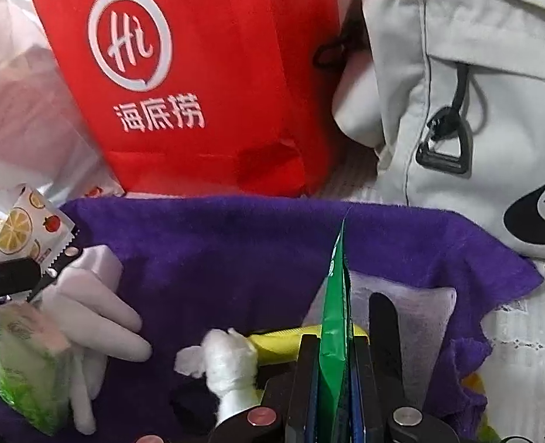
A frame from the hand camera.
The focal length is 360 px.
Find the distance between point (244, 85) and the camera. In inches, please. It's roughly 8.6 inches from the lens.
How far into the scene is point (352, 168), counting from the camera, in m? The depth is 0.305 metres.
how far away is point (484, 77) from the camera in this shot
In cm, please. Roughly 15.6 centimetres from the viewpoint.
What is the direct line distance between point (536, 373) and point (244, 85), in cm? My estimate is 24.8 centimetres.
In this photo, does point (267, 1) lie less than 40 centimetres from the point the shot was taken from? yes
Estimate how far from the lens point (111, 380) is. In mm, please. Somewhere near 205 millimetres.
